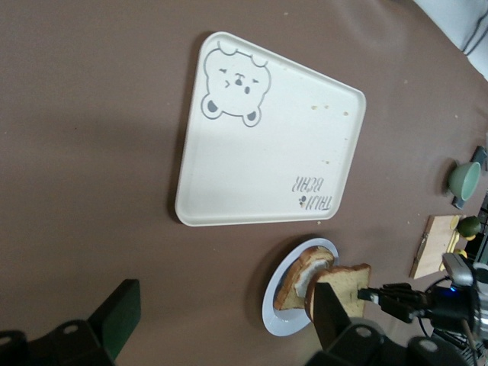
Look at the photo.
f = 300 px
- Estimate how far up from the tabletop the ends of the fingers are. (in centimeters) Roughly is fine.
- 25 cm
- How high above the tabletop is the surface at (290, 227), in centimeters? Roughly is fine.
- 0 cm
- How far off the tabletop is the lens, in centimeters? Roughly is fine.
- 37 cm
